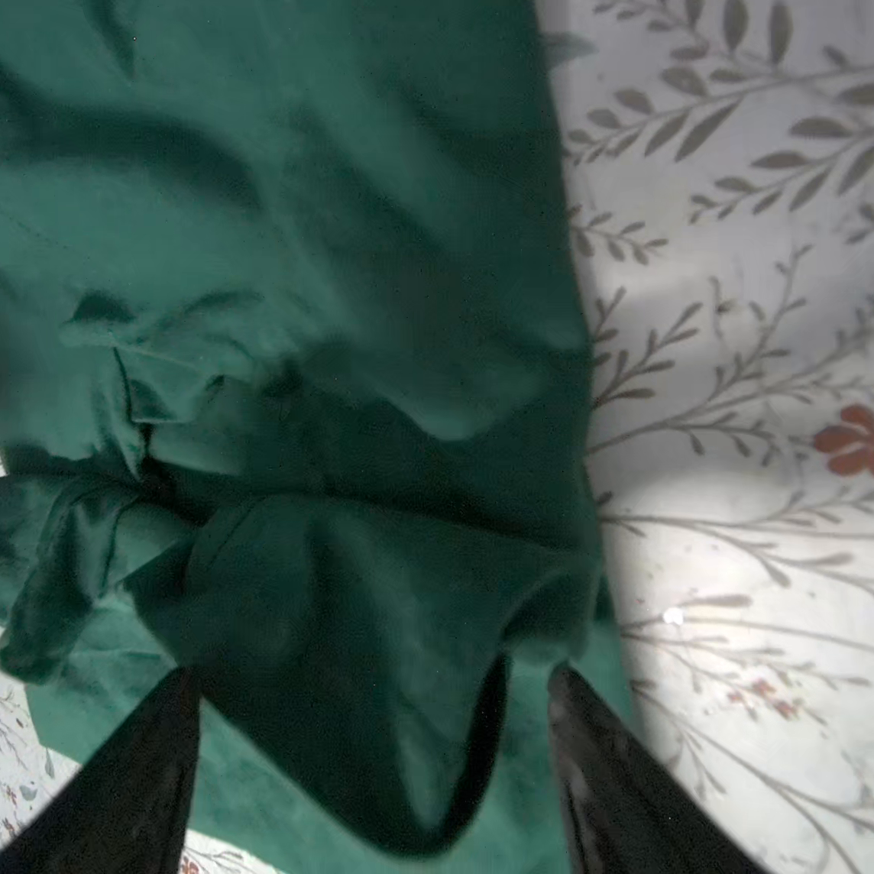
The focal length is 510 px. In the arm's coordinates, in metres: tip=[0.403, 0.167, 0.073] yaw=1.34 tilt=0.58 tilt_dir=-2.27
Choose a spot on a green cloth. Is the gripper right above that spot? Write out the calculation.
Green cloth: at (234, 162)
Spot straight below the gripper: (477, 554)
Gap right in the picture ~ -0.056 m
Gap up in the picture ~ 0.098 m
Picture right, in the arm's axes = (cos(yaw), sin(yaw)) = (cos(1.34), sin(1.34)) = (0.229, 0.973)
Picture up, in the arm's axes = (-sin(yaw), cos(yaw)) = (-0.973, 0.229)
Move = gap right * picture right + gap up * picture up = -0.056 * (0.229, 0.973) + 0.098 * (-0.973, 0.229) = (-0.108, -0.032) m
New position = tip + move = (0.403, 0.167) + (-0.108, -0.032) = (0.295, 0.135) m
Length of the move = sqrt((-0.108)**2 + (-0.032)**2) = 0.113 m
Lined up (within 0.02 m)? 0.113 >= 0.02, so no
